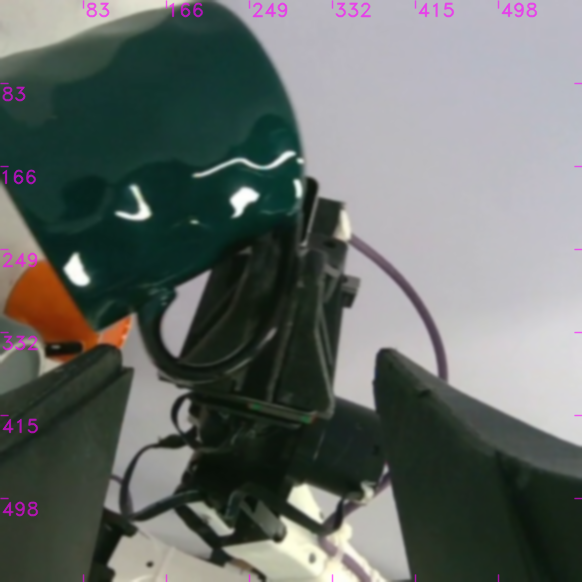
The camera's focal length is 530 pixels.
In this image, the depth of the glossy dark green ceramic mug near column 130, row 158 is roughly 13 cm.
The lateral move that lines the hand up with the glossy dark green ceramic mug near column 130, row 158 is 3 cm to the left.
